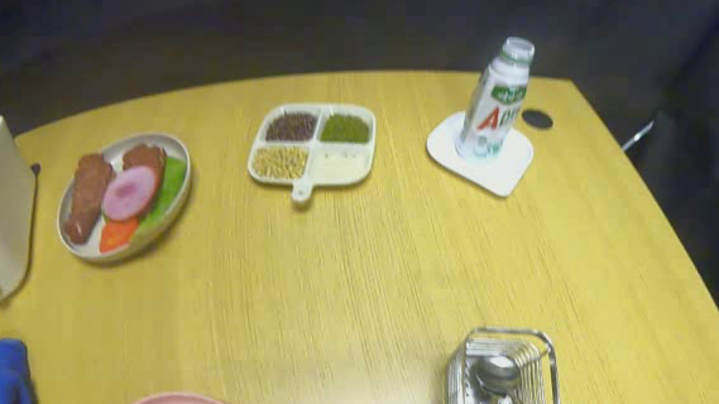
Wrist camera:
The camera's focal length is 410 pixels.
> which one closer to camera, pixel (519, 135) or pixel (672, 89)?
pixel (519, 135)
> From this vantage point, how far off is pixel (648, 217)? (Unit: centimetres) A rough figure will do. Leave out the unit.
53
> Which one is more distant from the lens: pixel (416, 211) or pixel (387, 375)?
pixel (416, 211)
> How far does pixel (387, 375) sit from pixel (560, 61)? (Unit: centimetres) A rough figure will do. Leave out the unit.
74
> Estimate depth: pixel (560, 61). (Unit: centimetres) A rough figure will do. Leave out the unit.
73
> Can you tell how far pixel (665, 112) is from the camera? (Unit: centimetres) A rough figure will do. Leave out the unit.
77
